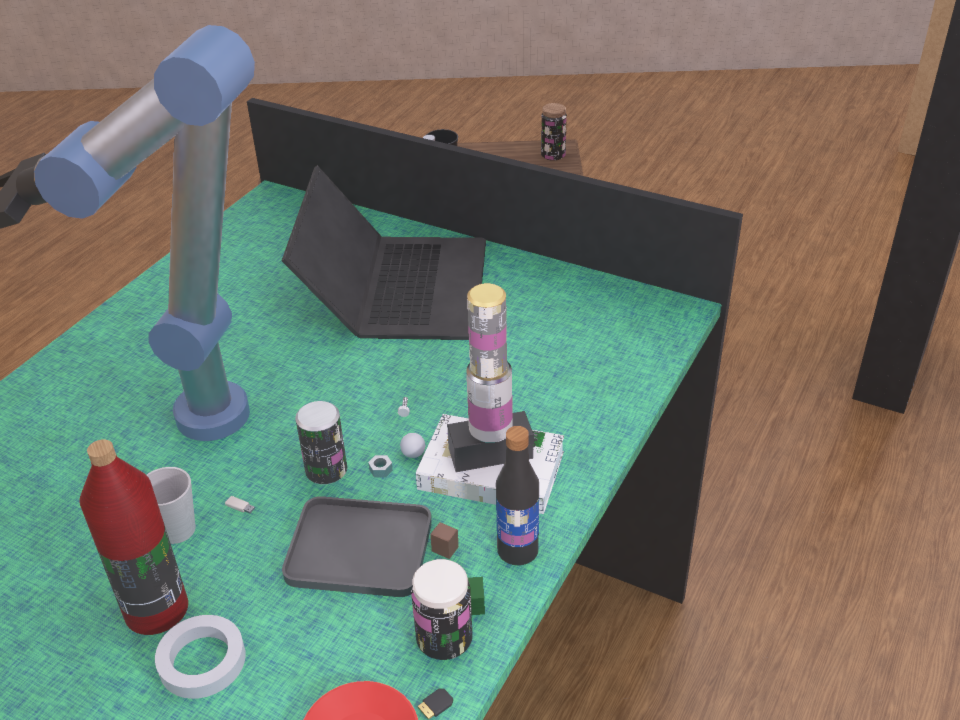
* **the can at x=321, y=442 distance to camera (feet):** 5.3
* **the can at x=321, y=442 / the plug at x=239, y=505 distance (feet):** 0.5
* **the plug at x=239, y=505 depth estimate (feet):** 5.3
* **farther of the spot at x=590, y=449 and the spot at x=557, y=146:** spot at x=557, y=146
